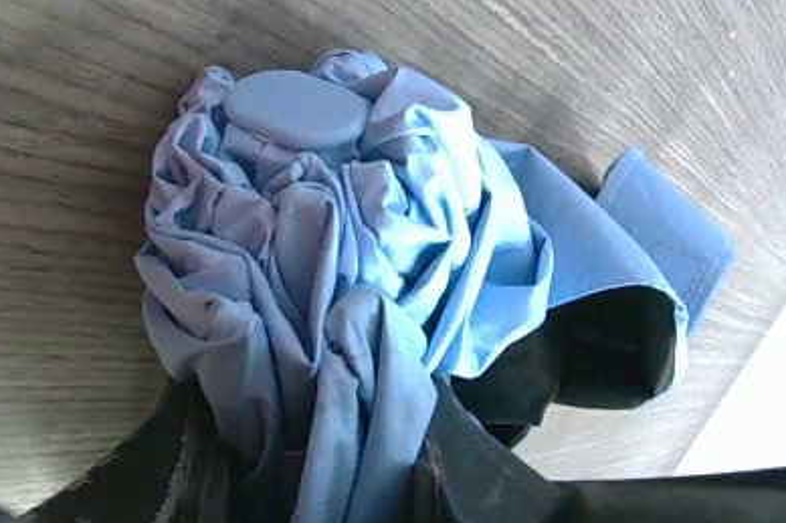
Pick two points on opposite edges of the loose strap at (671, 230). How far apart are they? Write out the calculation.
Actual size ≈ 4.7 cm
Edges: (618, 159), (714, 289)
Size in the image = √((714 - 618)² + (289 - 159)²) = 162 px
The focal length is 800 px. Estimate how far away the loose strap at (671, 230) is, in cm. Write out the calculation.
Distance = focal length · actual size / size in the image = 800 · 4.7 / 162 = 23.2 cm
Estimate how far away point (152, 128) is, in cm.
12.1
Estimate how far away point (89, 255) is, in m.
0.12
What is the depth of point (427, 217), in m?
0.12
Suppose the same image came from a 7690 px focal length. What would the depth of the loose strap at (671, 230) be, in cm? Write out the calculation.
Distance = focal length · actual size / size in the image = 7690 · 4.7 / 162 = 223.1 cm
